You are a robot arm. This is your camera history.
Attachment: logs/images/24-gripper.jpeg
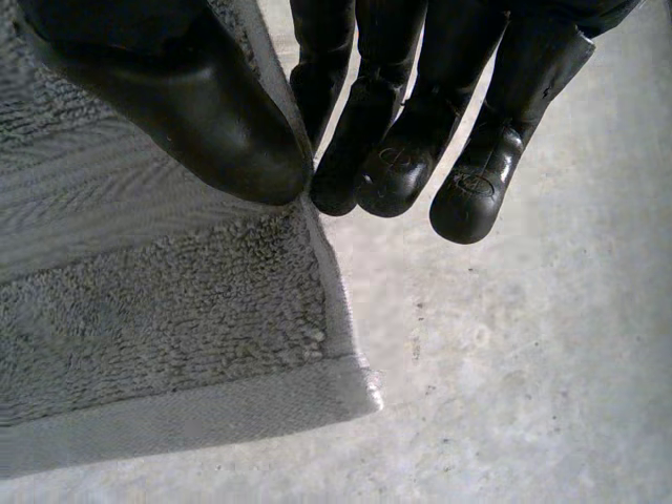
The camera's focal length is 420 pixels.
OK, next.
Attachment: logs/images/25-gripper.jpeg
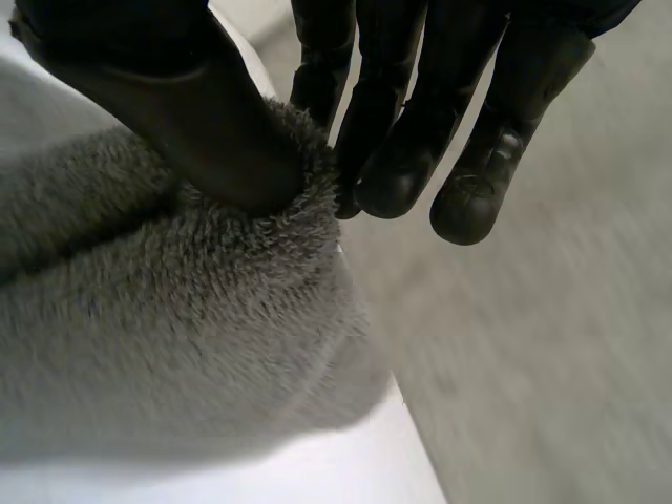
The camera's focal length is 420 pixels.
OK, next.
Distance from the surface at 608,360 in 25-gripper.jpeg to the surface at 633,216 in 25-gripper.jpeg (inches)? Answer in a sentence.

My estimate is 7.9 inches.

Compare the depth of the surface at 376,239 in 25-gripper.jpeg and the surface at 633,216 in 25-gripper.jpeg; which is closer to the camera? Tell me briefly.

The surface at 633,216 in 25-gripper.jpeg, it seems.

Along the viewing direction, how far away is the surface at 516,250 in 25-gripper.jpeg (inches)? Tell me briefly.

Around 24.6 inches.

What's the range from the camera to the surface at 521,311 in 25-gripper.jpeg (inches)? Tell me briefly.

About 23.9 inches.

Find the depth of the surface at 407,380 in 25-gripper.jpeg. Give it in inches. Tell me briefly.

About 26.1 inches.

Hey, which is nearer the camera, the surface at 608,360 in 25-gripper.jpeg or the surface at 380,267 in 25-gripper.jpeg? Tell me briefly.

The surface at 608,360 in 25-gripper.jpeg, it seems.

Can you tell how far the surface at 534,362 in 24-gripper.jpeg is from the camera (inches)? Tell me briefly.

Approximately 30.2 inches.

